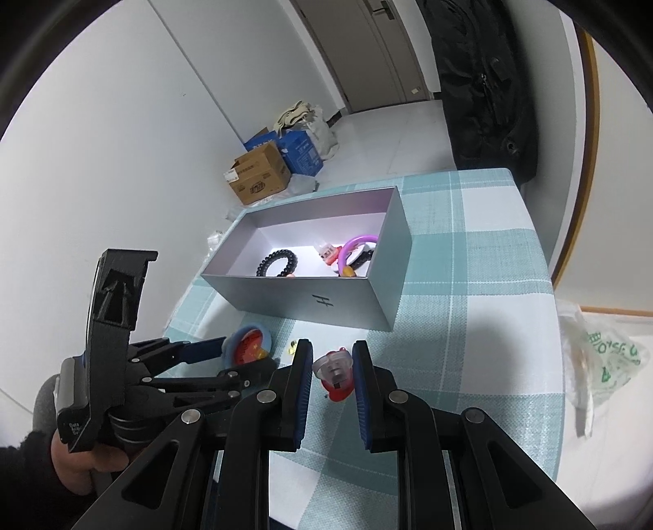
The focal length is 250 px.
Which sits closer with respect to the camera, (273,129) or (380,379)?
(380,379)

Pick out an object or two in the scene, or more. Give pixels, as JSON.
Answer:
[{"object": "plastic bag", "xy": [604, 358]}]

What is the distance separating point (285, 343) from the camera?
0.214 m

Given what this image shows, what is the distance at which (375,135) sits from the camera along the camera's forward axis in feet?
4.980

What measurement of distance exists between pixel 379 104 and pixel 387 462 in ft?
8.692

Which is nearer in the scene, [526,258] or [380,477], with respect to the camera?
[380,477]

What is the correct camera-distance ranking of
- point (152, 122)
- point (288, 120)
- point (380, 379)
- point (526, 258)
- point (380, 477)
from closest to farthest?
point (380, 379)
point (380, 477)
point (526, 258)
point (152, 122)
point (288, 120)

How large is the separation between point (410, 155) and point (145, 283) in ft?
4.684

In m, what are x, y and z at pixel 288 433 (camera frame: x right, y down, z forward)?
(-0.013, 0.045, 0.064)

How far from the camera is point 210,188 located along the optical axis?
3.619 feet

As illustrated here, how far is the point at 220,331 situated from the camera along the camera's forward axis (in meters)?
0.258

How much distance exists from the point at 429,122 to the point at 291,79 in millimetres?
1125

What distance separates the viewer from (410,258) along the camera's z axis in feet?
0.714

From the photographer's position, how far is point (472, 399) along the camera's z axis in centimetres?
12.6

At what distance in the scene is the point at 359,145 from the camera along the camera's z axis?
4.921 feet

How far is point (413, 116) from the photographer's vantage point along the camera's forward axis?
1568 mm

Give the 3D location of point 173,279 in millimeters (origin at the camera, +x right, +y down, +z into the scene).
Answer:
(-733, -14, 985)

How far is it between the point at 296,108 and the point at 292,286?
1479mm
